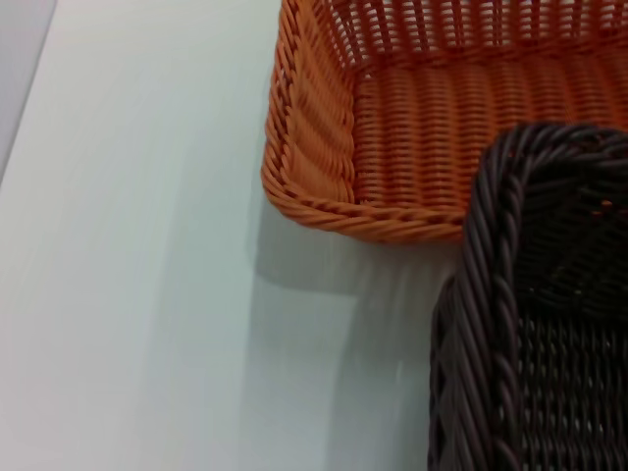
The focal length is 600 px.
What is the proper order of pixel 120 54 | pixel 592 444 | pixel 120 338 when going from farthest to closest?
pixel 120 54 → pixel 120 338 → pixel 592 444

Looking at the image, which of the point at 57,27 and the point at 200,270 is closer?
the point at 200,270

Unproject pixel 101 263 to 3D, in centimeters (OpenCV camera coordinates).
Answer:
(-14.0, 1.7, 40.8)

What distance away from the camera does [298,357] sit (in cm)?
35.0

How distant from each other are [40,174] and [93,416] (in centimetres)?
19.5

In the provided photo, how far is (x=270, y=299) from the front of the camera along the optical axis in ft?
1.214

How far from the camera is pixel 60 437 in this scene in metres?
0.359

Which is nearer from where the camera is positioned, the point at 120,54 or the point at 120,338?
the point at 120,338

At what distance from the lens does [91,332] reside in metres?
0.386

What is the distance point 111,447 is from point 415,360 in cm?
18.2

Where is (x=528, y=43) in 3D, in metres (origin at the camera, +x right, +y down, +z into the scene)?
(0.150, -0.133, 0.411)

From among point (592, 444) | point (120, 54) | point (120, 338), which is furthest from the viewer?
point (120, 54)

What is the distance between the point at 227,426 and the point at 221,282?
9.0cm

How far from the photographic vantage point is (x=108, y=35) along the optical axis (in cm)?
50.8

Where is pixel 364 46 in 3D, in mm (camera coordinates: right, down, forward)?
(40, -136, 426)

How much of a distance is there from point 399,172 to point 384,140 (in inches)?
1.09

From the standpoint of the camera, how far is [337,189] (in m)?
0.375

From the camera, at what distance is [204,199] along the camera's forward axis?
414 millimetres

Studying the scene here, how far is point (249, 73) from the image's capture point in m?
0.456

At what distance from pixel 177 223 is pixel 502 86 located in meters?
0.239

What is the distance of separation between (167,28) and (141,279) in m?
0.224

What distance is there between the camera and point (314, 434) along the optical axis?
0.329 m
